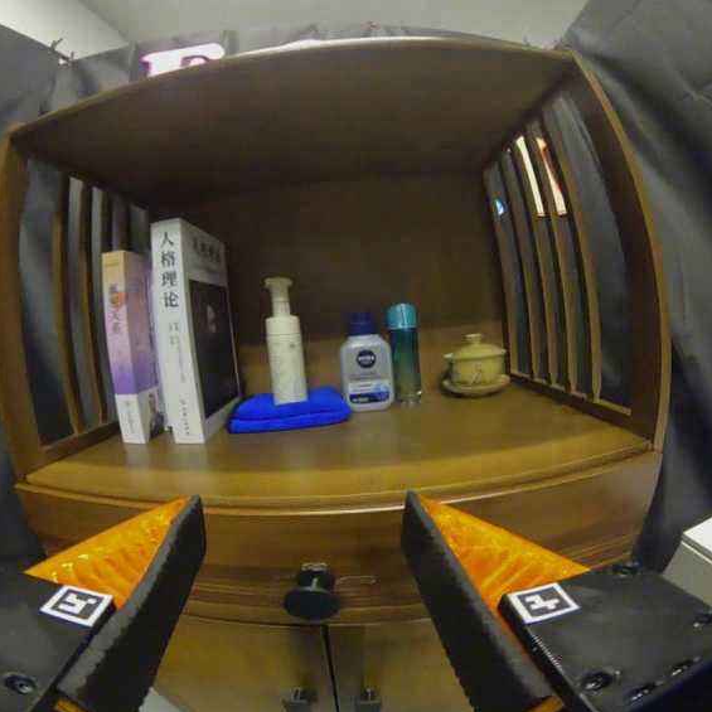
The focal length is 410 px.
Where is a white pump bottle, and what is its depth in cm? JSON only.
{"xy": [285, 362], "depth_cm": 51.1}
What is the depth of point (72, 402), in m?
0.390
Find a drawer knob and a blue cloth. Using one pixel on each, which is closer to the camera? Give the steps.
Drawer knob: pixel (308, 601), depth ≈ 21.5 cm
Blue cloth: pixel (257, 415), depth ≈ 44.6 cm
Compare the depths: 21.5 < 44.6
Answer: drawer knob
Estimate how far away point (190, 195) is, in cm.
58.7
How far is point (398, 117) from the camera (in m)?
0.392
